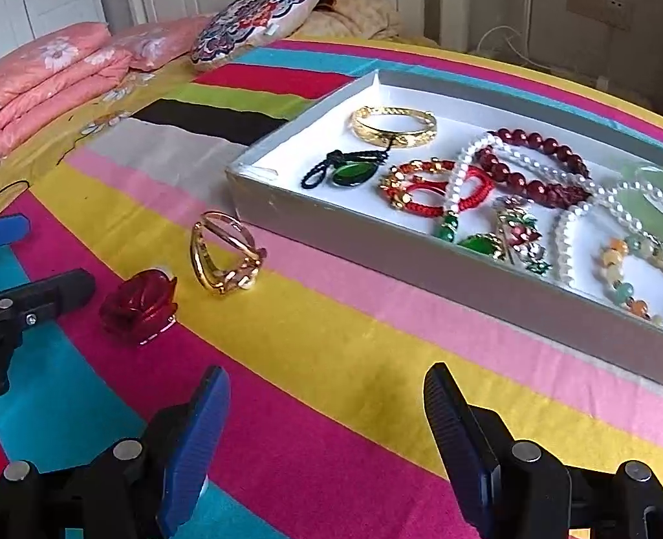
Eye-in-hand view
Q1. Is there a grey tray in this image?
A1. Yes.

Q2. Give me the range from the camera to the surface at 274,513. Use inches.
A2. 4.4

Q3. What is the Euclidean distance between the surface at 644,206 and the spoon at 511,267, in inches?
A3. No spoon visible.

